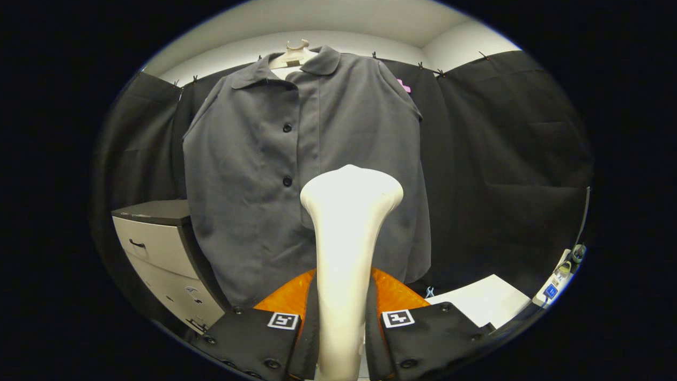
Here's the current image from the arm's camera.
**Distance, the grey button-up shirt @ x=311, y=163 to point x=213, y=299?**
About 17.4 inches.

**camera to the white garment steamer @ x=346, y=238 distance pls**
About 4.8 inches.

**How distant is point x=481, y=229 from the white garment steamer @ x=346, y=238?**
About 45.6 inches.

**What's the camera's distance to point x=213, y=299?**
About 10.3 inches.

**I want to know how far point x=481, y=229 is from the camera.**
About 32.0 inches.

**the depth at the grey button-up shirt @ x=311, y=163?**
About 10.6 inches.

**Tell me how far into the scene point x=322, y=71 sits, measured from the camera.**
About 10.5 inches.

